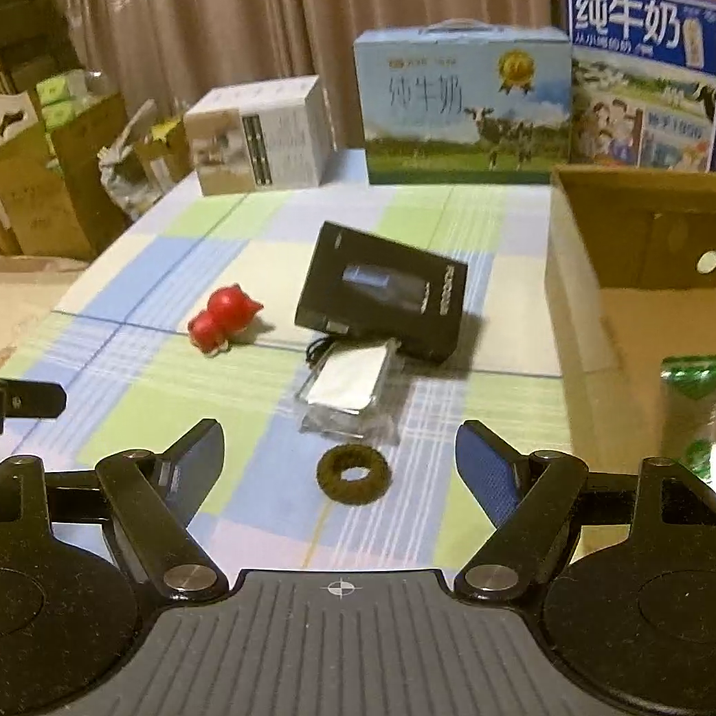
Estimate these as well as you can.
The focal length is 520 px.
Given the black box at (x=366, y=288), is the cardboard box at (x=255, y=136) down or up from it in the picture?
up
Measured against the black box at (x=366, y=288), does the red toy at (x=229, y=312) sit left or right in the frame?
left
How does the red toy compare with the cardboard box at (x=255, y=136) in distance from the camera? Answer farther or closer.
closer
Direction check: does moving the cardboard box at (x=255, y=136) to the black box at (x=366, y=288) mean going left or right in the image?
right
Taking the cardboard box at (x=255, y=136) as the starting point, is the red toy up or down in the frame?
down
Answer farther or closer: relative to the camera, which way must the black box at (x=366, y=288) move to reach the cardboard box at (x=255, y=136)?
farther
